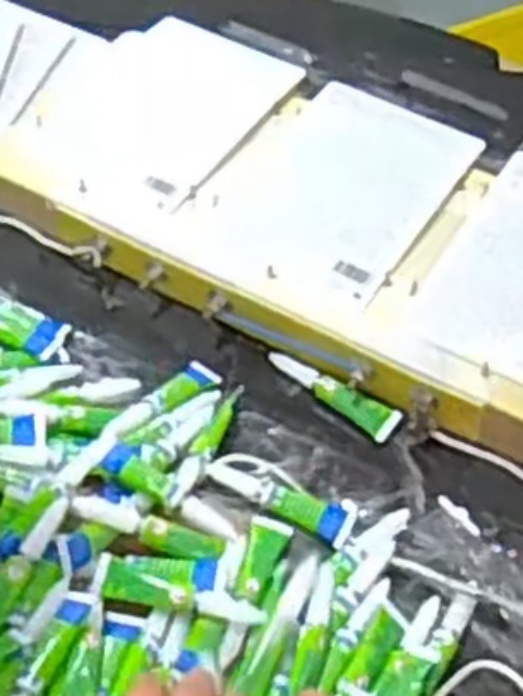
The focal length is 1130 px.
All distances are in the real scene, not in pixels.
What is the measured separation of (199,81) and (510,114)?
8.91 inches

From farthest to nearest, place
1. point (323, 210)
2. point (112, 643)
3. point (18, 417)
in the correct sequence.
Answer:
point (323, 210), point (18, 417), point (112, 643)

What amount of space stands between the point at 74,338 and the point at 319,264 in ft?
0.486

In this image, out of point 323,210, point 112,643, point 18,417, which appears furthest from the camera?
point 323,210

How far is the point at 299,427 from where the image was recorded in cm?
62.7

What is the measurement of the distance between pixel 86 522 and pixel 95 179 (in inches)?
9.40

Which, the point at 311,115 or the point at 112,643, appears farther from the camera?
the point at 311,115

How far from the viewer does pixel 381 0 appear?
2203mm

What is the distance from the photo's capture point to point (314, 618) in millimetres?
534

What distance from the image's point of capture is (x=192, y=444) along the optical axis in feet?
1.975

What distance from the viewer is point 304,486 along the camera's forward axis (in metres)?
0.600

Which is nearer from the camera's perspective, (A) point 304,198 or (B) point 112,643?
(B) point 112,643

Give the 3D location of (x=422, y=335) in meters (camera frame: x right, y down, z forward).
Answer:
(0.089, -0.007, 0.617)

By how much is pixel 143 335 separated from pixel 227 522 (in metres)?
0.144

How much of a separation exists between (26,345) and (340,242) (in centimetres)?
18.9

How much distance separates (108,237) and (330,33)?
304 mm

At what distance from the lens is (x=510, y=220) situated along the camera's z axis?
67.3cm

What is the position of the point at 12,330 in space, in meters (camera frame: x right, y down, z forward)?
(-0.142, -0.011, 0.657)

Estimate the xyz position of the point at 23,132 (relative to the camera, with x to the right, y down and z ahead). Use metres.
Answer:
(-0.152, -0.138, 0.730)

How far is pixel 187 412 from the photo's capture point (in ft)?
2.014

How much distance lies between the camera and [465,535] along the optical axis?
1.899ft

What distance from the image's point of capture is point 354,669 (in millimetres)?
522
